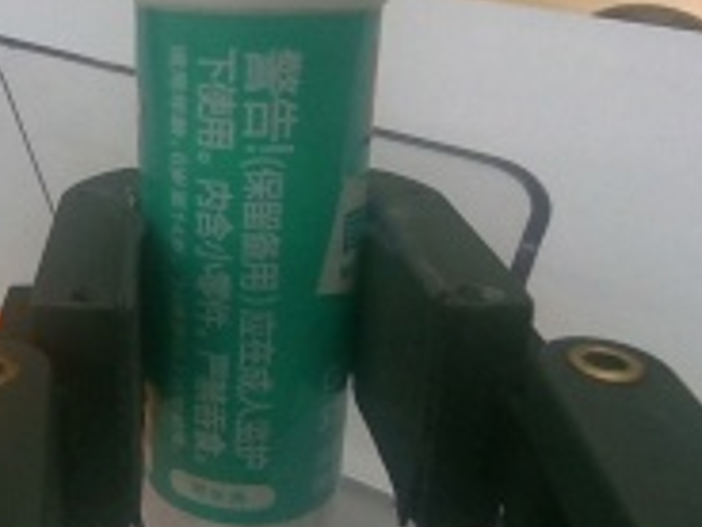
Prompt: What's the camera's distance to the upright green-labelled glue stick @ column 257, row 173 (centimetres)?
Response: 8.4

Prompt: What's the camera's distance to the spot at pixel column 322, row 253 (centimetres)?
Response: 9.0

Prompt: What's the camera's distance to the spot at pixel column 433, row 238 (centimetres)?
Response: 8.9

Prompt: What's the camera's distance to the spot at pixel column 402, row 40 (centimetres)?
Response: 28.6

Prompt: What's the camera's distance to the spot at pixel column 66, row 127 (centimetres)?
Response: 12.8

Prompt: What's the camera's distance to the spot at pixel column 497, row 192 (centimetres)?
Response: 10.1

